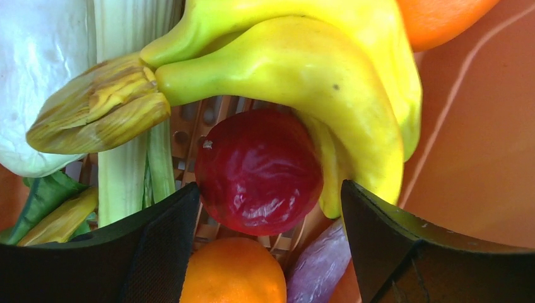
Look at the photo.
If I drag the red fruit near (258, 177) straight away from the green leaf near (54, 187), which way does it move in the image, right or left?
right
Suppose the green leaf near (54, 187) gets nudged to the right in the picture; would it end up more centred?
yes
